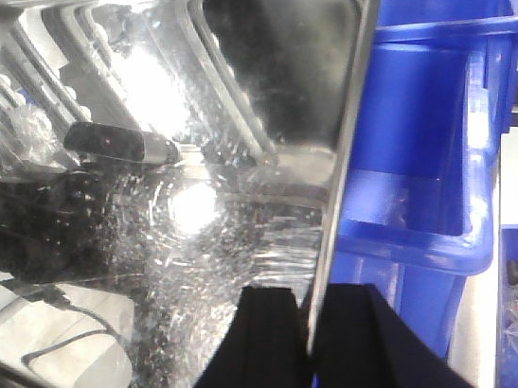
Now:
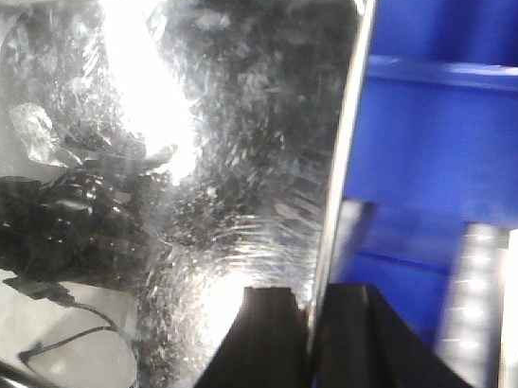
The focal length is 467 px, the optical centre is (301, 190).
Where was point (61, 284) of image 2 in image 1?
[58, 286]
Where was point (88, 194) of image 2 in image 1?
[87, 195]
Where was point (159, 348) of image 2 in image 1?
[158, 349]
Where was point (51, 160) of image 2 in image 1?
[50, 162]
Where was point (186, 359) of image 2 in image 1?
[185, 359]
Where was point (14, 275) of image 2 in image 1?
[11, 277]
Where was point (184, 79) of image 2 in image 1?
[184, 79]
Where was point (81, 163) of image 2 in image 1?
[80, 165]
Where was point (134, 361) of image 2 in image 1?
[133, 362]
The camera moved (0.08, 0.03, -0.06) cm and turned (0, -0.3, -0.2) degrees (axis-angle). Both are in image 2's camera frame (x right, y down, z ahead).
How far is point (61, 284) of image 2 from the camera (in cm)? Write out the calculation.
Match in image 1: (58, 286)
Lens distortion: small
With the camera's turn undone = (58, 286) rotated by (0, 0.3, 0.2) degrees = (61, 285)
Disparity in y = 285 − 284 = 1 px, too small to triangulate
Depth by eye ≈ 20.8 cm
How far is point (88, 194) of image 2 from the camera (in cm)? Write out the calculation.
Match in image 1: (87, 195)
Lens distortion: small
With the camera's turn undone = (87, 195) rotated by (0, 0.3, 0.2) degrees = (90, 194)
Disparity in x = 90 − 88 = 2 px, too small to triangulate
Depth by eye ≈ 19.1 cm
